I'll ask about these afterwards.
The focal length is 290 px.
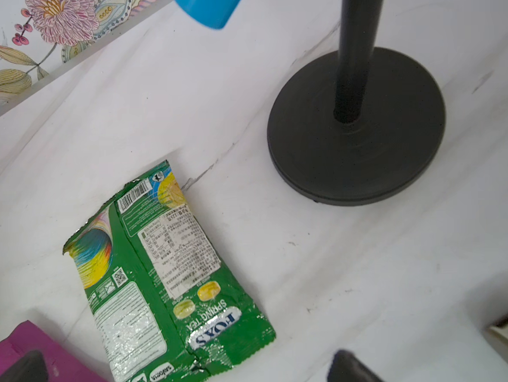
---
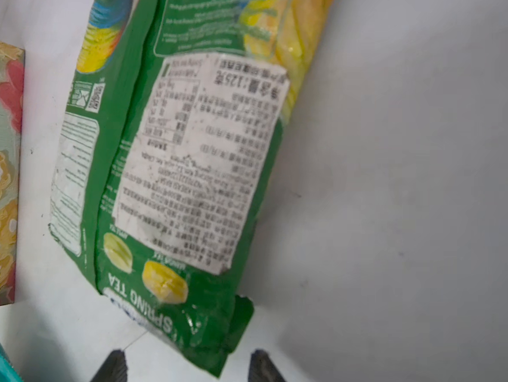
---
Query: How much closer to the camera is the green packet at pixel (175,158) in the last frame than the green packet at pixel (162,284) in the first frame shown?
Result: 0.121 meters
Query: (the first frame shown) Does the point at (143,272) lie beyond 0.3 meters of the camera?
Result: nope
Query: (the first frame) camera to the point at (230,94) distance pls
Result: about 0.279 meters
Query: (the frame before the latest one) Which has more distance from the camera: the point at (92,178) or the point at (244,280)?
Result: the point at (92,178)
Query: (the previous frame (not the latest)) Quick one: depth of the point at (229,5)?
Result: about 0.096 meters
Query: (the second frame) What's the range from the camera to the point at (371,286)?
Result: about 0.095 meters
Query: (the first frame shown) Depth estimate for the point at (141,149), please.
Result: about 0.287 meters
